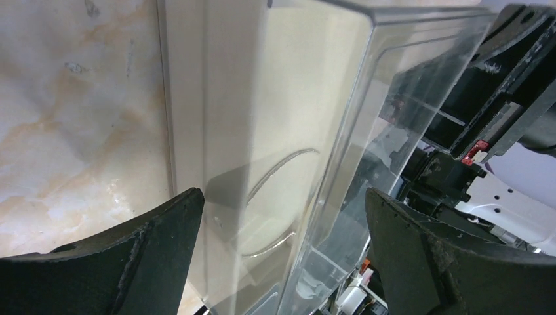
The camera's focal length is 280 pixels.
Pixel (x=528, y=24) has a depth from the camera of 7 inches.
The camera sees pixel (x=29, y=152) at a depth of 5 inches.
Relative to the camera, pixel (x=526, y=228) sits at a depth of 16 inches.
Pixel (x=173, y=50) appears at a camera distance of 5 inches.
